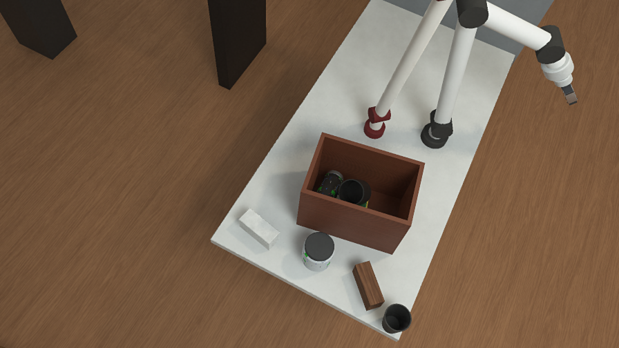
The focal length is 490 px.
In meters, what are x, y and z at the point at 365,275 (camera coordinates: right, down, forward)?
(0.154, 0.282, 1.356)

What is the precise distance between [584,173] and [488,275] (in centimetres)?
81.2

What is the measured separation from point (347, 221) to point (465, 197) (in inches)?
47.63

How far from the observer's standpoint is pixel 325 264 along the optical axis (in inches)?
53.52

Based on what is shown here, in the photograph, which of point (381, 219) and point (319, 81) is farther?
point (319, 81)

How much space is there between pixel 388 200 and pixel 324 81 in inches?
19.88

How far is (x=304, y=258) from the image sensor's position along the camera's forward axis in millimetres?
1378

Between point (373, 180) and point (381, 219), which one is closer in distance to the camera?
point (381, 219)

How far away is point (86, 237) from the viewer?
7.008 feet

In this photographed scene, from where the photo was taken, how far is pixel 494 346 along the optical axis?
2.044 meters

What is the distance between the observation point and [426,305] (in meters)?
2.105

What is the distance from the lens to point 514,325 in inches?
82.36

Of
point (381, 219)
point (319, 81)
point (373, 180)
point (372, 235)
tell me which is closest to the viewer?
point (381, 219)

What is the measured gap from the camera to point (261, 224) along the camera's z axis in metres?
1.411

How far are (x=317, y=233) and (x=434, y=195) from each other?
440 millimetres

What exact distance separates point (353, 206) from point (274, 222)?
303 mm

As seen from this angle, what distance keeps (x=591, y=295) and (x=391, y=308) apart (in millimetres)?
1363

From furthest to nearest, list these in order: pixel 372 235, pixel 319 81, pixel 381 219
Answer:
pixel 319 81 > pixel 372 235 > pixel 381 219

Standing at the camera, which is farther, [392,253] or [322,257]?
[392,253]

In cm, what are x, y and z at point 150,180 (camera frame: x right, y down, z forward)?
(-74.4, 3.1, 229.2)

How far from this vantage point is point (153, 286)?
2057 mm

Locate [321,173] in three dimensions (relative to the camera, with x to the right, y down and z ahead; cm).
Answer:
(3.8, -0.1, 155.9)

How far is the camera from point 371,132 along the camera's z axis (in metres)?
1.623
